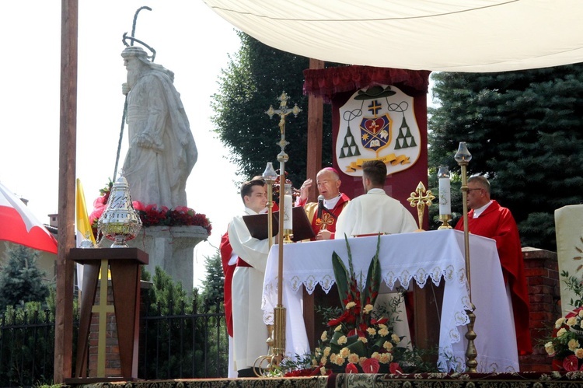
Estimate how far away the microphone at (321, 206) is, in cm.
734.0
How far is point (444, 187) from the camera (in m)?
6.660
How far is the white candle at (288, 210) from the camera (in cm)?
689.8
